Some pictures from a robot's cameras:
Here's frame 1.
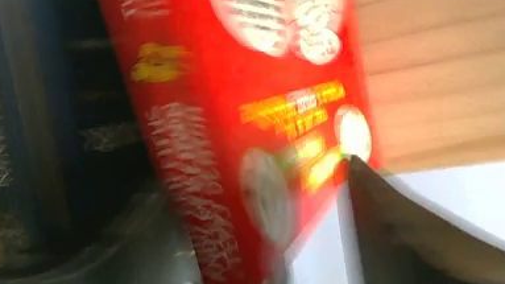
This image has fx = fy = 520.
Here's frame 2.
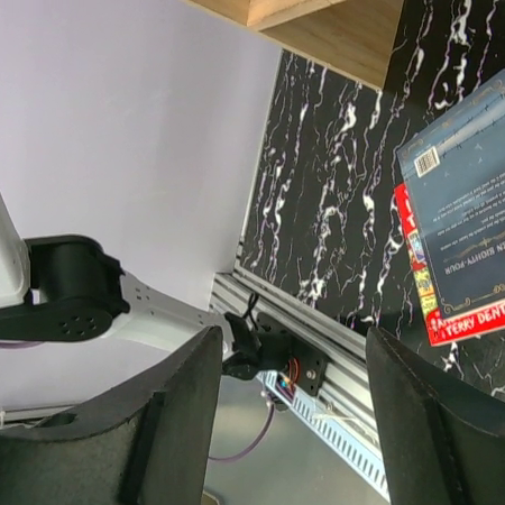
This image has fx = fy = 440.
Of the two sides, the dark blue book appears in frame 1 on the left.
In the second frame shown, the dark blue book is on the right.
